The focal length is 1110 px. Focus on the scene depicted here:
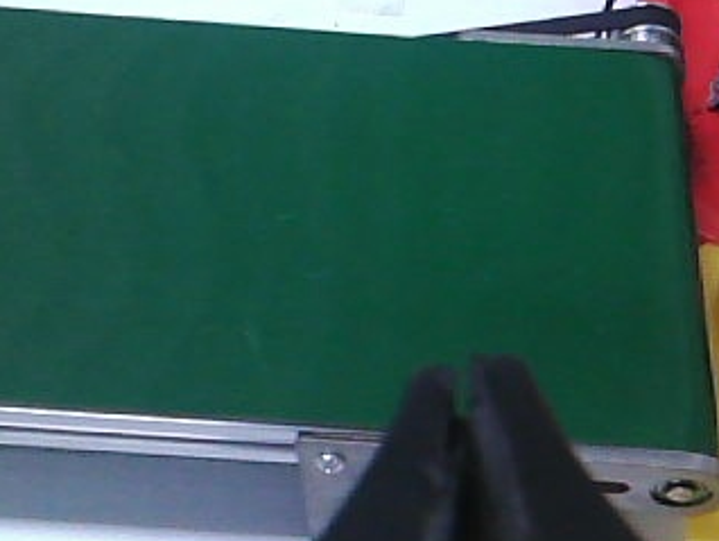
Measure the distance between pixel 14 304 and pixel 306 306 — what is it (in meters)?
0.08

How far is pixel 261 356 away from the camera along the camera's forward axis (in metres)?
0.31

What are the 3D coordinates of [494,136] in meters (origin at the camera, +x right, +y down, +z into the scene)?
(0.043, -0.043, 0.354)

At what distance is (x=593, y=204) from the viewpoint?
1.107ft

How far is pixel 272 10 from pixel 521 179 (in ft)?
0.64

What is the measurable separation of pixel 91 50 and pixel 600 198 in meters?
0.18

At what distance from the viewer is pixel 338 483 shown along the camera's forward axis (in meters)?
0.31

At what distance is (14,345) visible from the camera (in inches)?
12.35

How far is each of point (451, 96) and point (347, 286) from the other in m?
0.08

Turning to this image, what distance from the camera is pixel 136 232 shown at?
33.5 cm

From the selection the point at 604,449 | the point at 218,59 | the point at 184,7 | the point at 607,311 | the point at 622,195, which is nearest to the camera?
the point at 604,449

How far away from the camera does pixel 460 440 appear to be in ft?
0.32

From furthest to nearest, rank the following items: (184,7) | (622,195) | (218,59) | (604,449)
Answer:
(184,7), (218,59), (622,195), (604,449)

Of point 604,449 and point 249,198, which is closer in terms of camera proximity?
point 604,449

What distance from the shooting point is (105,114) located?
0.36 m

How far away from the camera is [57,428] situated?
0.30m

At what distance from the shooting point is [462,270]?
0.33 meters

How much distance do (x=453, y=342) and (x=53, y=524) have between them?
5.45 inches

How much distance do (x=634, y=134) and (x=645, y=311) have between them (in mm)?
68

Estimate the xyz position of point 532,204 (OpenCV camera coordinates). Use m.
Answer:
(0.053, -0.020, 0.338)

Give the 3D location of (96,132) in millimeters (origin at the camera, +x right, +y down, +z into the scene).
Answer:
(-83, -44, 358)

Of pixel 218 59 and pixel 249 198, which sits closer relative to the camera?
pixel 249 198
